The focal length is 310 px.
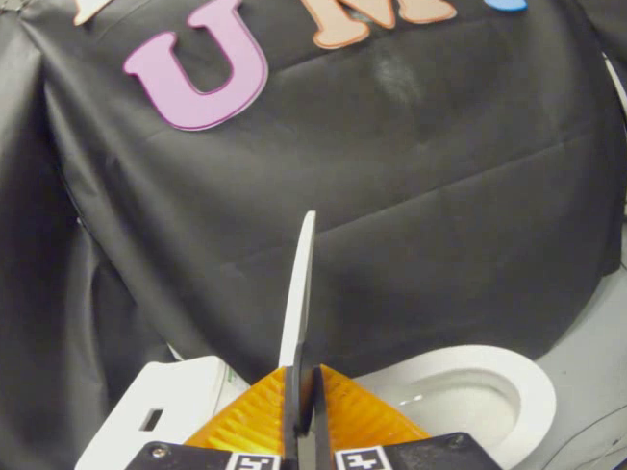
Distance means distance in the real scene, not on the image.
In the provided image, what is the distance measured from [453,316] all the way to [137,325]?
2.197 feet

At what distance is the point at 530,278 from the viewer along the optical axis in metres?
0.581

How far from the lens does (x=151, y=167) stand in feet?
1.859

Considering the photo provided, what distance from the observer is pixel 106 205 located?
20.89 inches

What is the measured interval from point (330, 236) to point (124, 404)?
0.530 meters

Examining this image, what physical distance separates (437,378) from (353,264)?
29.0cm

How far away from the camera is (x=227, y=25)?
48.0cm

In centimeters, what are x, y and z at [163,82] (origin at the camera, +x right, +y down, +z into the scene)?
(-31.8, -37.2, 52.3)

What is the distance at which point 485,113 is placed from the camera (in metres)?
0.501

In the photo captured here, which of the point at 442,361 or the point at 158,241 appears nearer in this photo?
the point at 442,361

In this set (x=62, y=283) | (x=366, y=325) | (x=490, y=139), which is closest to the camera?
(x=62, y=283)

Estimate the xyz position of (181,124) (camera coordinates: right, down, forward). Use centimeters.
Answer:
(-26.6, -25.6, 54.8)

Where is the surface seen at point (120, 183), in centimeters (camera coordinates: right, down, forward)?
(-40.9, -12.5, 55.8)

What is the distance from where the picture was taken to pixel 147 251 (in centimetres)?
56.6

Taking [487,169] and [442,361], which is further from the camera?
[487,169]

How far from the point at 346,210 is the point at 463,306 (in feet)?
1.161

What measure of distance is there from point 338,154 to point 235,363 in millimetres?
557

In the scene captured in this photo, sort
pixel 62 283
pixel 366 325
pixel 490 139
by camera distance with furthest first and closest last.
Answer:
pixel 366 325 → pixel 490 139 → pixel 62 283

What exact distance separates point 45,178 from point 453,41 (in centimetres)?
90.0

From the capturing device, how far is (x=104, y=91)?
1.754 ft

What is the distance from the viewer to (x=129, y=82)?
1.739 ft

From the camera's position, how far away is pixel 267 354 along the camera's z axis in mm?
645
